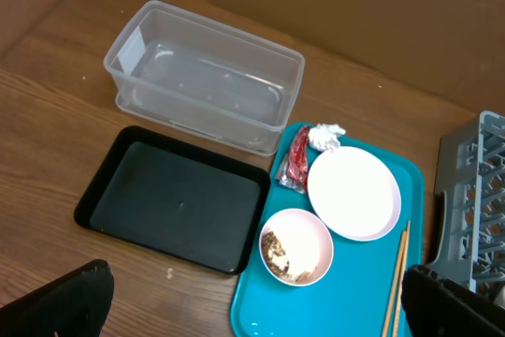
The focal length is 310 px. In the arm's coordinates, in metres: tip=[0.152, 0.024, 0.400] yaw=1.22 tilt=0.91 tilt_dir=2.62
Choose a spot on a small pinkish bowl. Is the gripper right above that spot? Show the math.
Small pinkish bowl: pixel (296, 215)
Going straight down, the gripper lands at: (200, 301)
Error right in the image ≈ 0.145 m
Error up in the image ≈ 0.133 m
Image right, in the arm's axes = (cos(yaw), sin(yaw)) = (cos(1.22), sin(1.22)) = (0.344, 0.939)
Image up, in the arm's axes = (-sin(yaw), cos(yaw)) = (-0.939, 0.344)
Move = error right * image right + error up * image up = 0.145 * (0.344, 0.939) + 0.133 * (-0.939, 0.344) = (-0.075, 0.182) m
Goal = tip + move = (0.152, 0.024) + (-0.075, 0.182) = (0.077, 0.206) m
Distance to move = sqrt((-0.075)^2 + 0.182^2) = 0.197 m
Lined up (within 0.02 m)? 0.197 >= 0.02, so no
